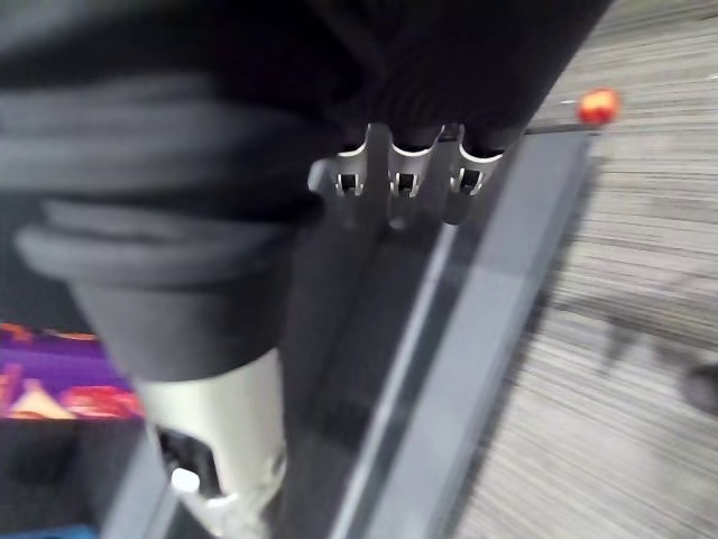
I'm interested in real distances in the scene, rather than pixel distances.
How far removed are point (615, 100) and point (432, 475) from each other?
706 millimetres

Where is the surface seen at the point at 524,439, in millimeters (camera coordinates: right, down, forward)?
(284, 258, 554)

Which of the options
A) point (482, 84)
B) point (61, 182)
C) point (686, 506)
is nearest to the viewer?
point (61, 182)

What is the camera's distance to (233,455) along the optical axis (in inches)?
2.96

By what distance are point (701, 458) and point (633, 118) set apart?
1.730 feet

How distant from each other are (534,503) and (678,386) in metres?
0.265

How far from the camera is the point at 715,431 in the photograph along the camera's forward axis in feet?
1.388

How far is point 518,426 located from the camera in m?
0.563

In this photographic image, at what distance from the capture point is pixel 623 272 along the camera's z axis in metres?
0.534

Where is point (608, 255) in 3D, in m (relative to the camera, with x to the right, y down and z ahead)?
(0.419, -0.041, 0.551)

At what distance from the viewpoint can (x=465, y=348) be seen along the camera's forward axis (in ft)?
1.684

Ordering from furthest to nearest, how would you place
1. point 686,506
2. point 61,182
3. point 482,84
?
1. point 686,506
2. point 482,84
3. point 61,182

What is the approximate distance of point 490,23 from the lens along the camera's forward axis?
0.176 ft

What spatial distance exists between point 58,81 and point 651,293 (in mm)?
672

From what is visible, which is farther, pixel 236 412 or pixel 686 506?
pixel 686 506

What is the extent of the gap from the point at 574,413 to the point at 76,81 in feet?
2.149

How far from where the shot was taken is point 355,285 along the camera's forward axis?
0.659m

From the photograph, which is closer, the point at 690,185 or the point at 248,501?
the point at 248,501

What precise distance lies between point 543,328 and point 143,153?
0.652 meters

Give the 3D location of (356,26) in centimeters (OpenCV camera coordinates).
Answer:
(0.1, -3.7, 5.0)

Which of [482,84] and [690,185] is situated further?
[690,185]

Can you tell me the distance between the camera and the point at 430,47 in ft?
0.186

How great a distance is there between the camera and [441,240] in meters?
0.585
